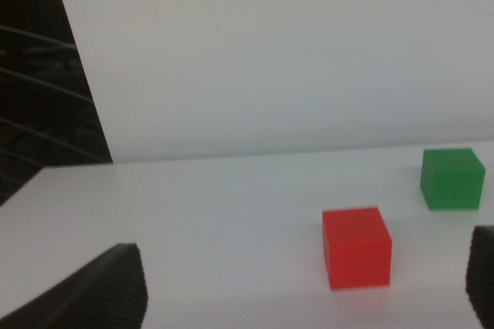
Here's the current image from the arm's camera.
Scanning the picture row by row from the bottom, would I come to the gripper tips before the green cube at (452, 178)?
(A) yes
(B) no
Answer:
A
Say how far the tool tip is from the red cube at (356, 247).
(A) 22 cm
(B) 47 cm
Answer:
A
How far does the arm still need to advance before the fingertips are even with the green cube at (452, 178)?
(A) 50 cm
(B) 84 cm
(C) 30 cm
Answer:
C
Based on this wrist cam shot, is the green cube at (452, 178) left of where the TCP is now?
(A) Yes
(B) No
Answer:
B
